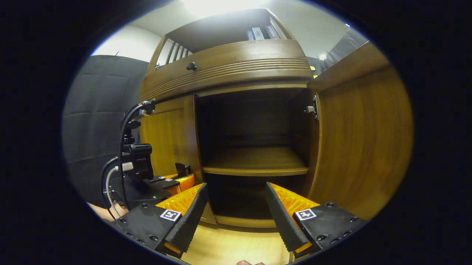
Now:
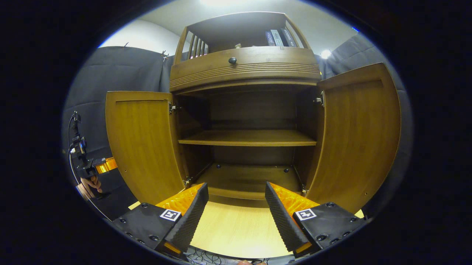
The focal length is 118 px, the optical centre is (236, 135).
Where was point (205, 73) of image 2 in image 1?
[167, 85]
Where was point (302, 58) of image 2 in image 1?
[284, 51]
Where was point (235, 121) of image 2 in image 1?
[219, 137]
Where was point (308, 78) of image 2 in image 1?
[295, 77]
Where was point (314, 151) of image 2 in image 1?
[305, 179]
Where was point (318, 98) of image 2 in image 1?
[310, 107]
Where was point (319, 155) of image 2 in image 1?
[310, 188]
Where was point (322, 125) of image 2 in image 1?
[317, 147]
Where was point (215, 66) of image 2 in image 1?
[176, 75]
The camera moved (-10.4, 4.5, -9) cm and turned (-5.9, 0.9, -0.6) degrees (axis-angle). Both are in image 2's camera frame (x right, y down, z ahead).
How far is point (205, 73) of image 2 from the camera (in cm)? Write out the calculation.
Match in image 1: (167, 85)
Lens distortion: too large to triangulate
Depth ≈ 34.8 cm
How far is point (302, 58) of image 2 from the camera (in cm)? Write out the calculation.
Match in image 1: (284, 51)
Lens distortion: too large to triangulate
Depth ≈ 26.3 cm
